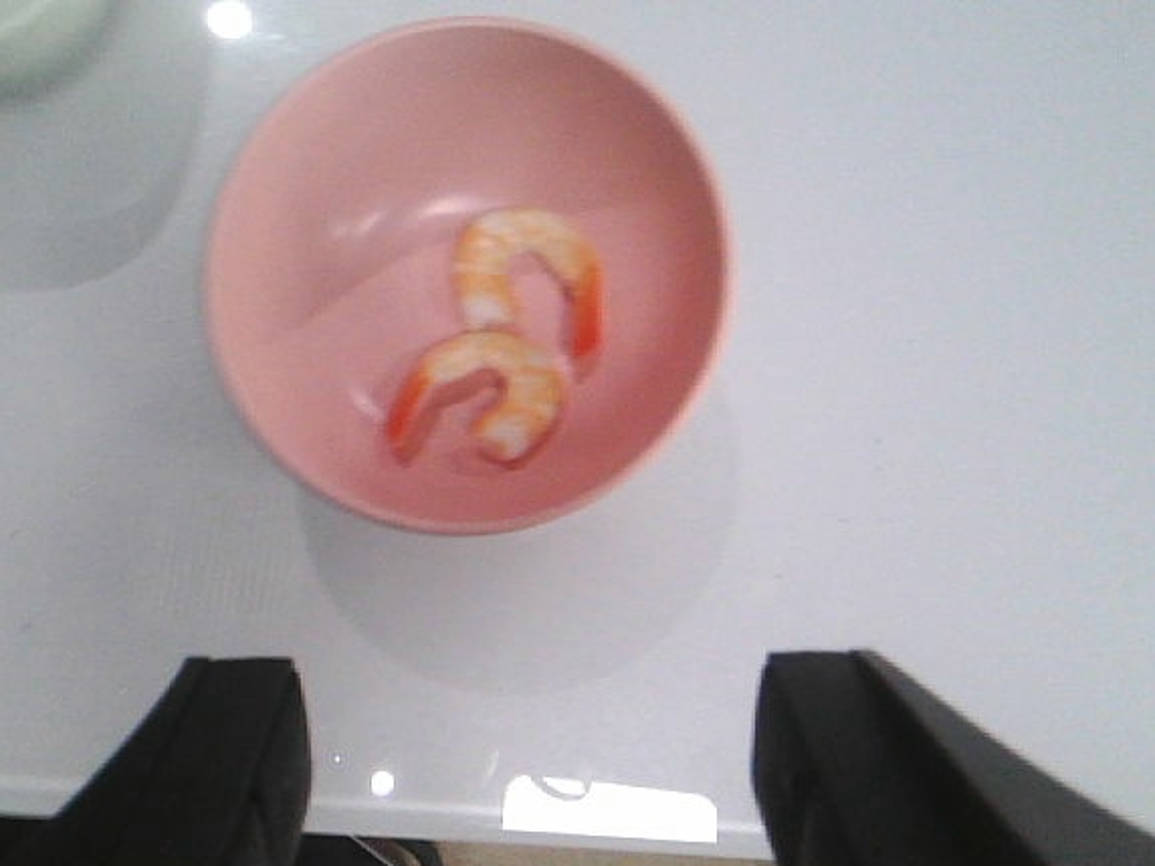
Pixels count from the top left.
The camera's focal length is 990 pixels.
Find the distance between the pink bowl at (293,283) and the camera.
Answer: 281 millimetres
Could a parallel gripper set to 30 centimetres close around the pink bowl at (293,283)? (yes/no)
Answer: yes
